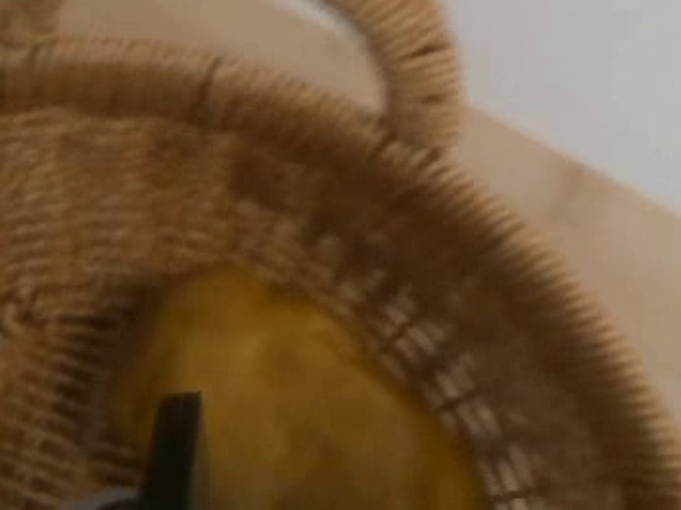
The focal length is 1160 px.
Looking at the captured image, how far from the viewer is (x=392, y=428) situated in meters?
0.259

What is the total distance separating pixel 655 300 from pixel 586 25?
0.088 meters

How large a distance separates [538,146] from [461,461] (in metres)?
0.113

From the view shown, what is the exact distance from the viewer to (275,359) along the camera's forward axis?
25.5cm

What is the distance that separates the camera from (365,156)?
268 mm

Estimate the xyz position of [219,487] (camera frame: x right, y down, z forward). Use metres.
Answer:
(-0.025, 0.049, 0.245)

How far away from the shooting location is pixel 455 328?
0.938 ft

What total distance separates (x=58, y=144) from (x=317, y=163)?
0.064 m

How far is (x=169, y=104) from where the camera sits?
10.60 inches

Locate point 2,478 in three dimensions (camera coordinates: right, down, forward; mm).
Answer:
(-85, 57, 290)

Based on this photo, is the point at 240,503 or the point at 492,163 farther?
the point at 492,163

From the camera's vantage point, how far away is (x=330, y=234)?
0.971 feet

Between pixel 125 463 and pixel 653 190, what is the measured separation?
0.172 meters

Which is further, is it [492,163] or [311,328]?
[492,163]

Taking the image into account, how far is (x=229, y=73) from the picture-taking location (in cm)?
26.0

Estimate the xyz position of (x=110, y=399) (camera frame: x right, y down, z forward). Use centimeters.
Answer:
(-6.0, 3.8, 30.1)

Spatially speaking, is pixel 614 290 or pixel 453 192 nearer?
pixel 453 192

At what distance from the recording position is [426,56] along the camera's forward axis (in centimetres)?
24.5

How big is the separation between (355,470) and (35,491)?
9.0 cm

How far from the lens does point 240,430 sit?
250mm

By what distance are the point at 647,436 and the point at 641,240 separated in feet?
0.329
